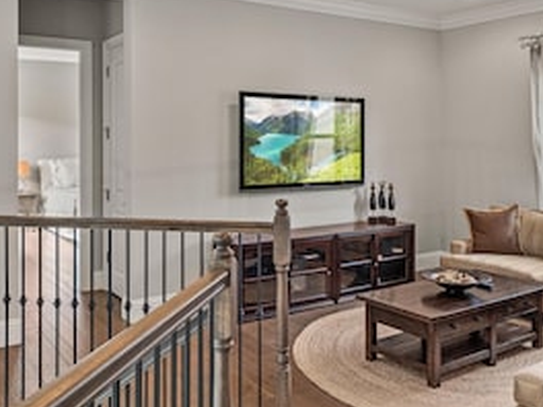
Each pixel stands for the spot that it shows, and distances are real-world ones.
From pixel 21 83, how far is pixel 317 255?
6225mm

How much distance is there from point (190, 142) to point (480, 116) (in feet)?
10.3

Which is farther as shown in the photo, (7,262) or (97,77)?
(97,77)

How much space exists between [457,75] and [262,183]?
267cm

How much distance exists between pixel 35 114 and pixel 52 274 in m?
4.09

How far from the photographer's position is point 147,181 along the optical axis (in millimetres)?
4939

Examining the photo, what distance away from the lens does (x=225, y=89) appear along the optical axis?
5.29 m

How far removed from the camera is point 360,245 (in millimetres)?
5674

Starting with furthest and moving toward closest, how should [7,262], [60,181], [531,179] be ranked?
[60,181] > [531,179] > [7,262]

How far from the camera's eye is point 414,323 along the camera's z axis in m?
3.83

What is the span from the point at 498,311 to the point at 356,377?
102 centimetres

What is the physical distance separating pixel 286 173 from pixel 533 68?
252 centimetres

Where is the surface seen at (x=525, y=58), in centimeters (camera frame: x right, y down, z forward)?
(245, -141, 596)

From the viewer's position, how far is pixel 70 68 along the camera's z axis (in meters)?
9.57

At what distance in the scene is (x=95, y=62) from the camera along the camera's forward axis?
18.4 feet

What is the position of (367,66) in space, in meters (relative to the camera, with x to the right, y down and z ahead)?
(0.96, -1.39, 6.21)

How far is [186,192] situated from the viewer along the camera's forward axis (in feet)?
17.0

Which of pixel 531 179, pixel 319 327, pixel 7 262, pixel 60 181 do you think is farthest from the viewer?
pixel 60 181

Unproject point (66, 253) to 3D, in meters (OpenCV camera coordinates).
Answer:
(-2.33, 0.55, 7.26)

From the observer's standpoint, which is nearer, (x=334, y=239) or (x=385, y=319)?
(x=385, y=319)

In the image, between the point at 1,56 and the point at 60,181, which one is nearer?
the point at 1,56

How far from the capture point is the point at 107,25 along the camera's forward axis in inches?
216

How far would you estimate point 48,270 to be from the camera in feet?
21.3
